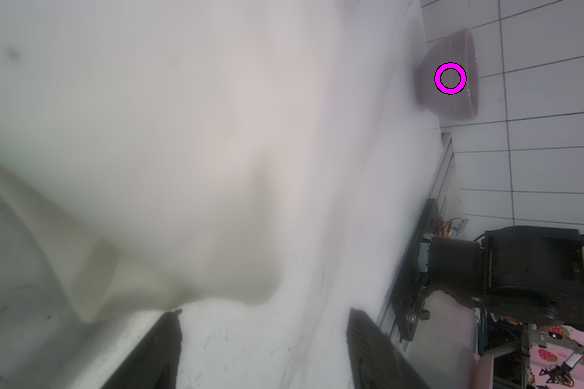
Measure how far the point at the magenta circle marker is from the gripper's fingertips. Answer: 38.8 cm away.
